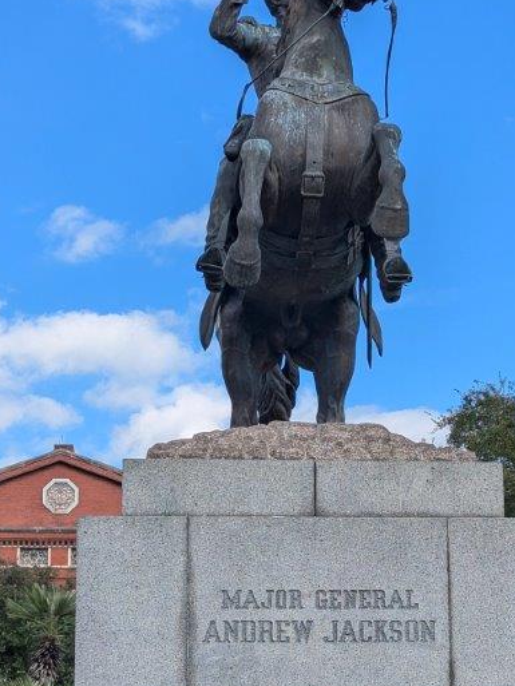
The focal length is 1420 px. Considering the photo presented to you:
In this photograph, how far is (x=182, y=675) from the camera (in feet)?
26.5

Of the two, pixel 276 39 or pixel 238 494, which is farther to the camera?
pixel 276 39

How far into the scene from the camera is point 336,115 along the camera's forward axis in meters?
9.61

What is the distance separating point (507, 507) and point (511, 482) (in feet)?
2.97

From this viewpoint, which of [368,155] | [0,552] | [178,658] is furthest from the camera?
[0,552]

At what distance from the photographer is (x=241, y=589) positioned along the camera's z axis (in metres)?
8.27

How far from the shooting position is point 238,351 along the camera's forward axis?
1010 centimetres

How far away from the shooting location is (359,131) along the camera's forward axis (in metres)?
9.62

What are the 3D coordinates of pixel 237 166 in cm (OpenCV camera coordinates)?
(-13, -120, 988)

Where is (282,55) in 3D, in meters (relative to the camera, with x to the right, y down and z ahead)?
(0.18, -1.99, 10.10)

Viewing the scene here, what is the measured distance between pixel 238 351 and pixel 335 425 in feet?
4.19

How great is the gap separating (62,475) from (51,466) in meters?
0.62

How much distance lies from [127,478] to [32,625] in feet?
96.0

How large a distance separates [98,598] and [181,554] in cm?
55

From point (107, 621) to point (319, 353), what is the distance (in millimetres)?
2861

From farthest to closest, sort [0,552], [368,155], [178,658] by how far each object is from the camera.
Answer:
1. [0,552]
2. [368,155]
3. [178,658]

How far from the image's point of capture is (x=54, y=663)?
3079 cm

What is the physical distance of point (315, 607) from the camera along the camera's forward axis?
8.24 metres

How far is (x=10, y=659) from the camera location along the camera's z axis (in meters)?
41.4

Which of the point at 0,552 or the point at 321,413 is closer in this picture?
the point at 321,413

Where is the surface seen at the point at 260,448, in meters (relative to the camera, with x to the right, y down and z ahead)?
(0.02, 0.66, 8.85)

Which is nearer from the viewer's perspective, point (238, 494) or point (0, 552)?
point (238, 494)

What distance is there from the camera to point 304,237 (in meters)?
9.75
